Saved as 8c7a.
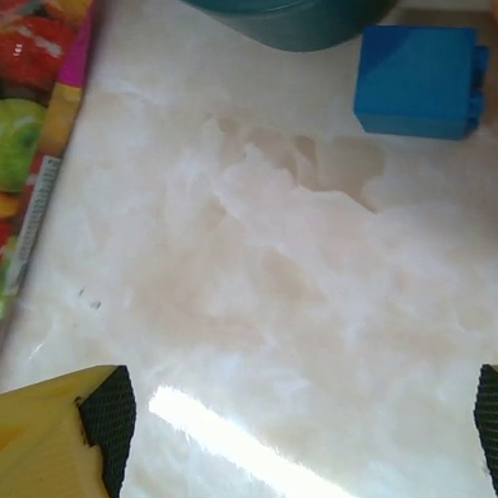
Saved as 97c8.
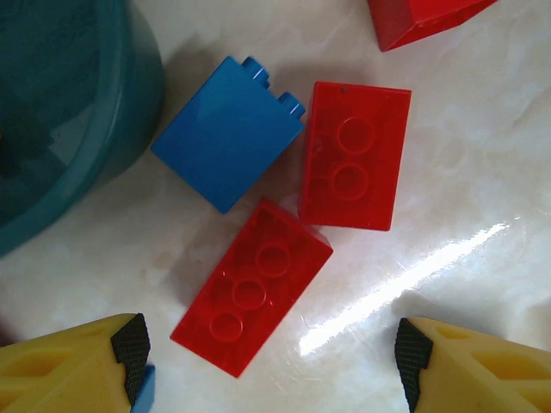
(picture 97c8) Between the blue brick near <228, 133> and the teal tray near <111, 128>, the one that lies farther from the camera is the blue brick.
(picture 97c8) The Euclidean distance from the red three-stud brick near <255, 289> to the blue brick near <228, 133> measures 6 centimetres.
